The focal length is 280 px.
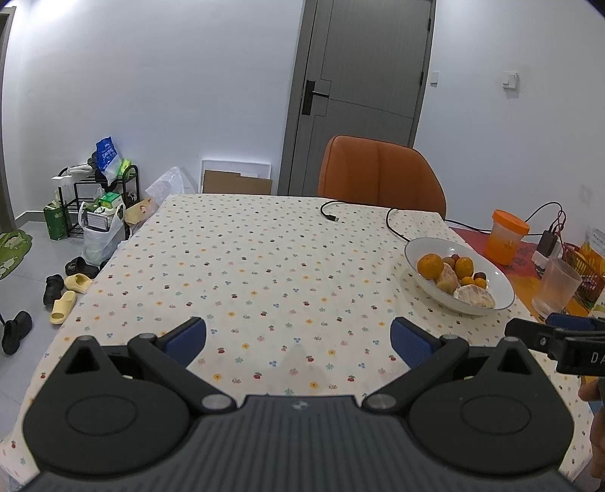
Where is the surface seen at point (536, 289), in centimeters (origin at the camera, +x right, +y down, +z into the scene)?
(53.2, 8.2, 46.3)

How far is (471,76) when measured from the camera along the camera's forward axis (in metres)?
1.081

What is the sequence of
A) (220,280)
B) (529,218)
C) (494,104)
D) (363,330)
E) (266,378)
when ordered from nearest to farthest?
(266,378) < (363,330) < (220,280) < (529,218) < (494,104)

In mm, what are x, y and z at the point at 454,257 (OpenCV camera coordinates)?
(279, 8, 457)

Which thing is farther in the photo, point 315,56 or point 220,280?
point 315,56

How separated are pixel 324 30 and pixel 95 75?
5.142ft

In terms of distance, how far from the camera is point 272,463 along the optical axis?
0.041 m

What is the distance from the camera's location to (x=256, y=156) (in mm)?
1730

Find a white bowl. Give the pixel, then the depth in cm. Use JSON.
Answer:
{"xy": [498, 282], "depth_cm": 39.9}

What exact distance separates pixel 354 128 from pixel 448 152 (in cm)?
63.1

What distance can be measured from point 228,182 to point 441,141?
4.458 ft

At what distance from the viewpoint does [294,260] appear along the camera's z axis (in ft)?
1.396

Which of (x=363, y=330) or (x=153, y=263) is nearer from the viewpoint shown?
(x=363, y=330)

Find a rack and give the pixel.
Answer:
(77, 203)

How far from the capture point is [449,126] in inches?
52.98

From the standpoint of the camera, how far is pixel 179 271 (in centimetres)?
35.8

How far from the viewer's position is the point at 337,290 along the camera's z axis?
14.80 inches

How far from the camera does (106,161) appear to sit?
4.626 feet

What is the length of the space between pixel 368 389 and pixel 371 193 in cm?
68.4
